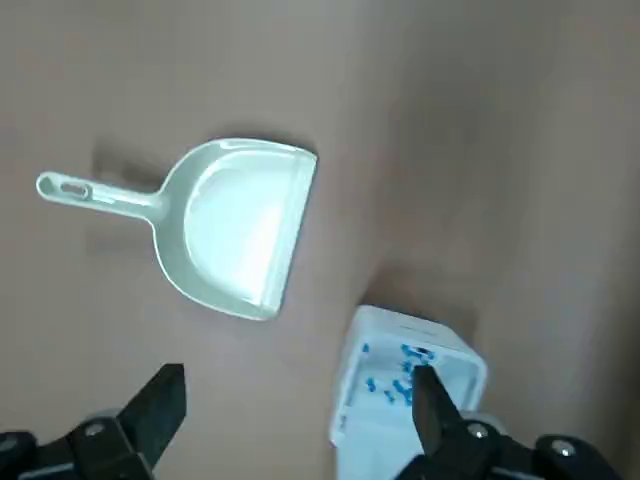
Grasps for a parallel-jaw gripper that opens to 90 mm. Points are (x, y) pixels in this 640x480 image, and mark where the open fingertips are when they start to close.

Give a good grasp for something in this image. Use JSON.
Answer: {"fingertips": [[136, 230], [153, 177]]}

